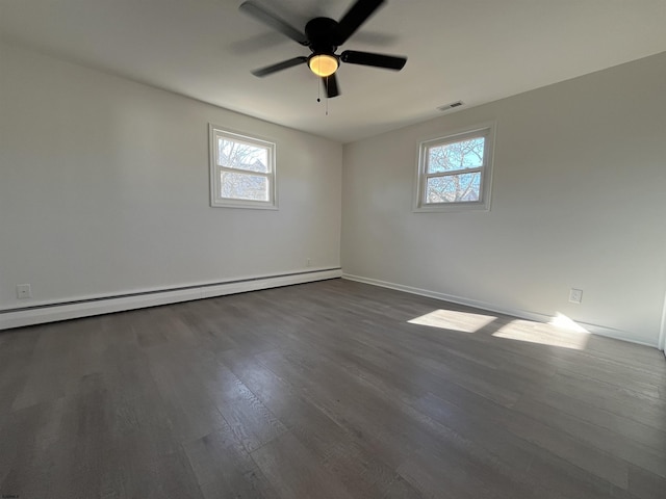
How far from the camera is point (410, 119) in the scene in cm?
383

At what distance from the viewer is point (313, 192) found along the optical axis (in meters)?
4.80

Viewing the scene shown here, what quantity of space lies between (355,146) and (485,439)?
4.72m

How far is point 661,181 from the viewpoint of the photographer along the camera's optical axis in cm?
230

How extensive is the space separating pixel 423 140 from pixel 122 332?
14.5ft

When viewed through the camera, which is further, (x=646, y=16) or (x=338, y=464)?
(x=646, y=16)

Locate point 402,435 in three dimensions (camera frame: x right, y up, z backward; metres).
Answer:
(0.34, -0.93, -1.28)

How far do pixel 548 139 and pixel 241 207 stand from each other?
394cm

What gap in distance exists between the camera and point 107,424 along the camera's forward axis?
1.31 meters

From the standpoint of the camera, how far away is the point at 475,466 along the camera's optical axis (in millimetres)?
1121

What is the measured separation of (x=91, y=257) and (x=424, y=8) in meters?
3.88

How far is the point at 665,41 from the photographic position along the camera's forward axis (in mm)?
2104

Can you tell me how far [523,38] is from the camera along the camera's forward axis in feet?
7.01

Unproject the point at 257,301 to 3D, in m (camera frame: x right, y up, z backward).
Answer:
(-1.03, -0.71, -3.50)

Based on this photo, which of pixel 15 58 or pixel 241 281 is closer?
pixel 15 58

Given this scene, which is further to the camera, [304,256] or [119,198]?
[304,256]

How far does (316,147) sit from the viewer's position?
15.7 feet

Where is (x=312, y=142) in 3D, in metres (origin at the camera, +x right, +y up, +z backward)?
(-0.37, 1.95, -4.70)

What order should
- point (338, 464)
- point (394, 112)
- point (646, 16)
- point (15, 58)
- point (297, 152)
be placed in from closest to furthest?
point (338, 464), point (646, 16), point (15, 58), point (394, 112), point (297, 152)

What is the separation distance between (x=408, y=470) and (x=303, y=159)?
442 centimetres

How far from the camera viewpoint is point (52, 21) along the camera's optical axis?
6.75ft

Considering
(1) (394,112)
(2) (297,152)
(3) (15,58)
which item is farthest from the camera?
(2) (297,152)

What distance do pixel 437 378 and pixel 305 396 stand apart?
0.91 m
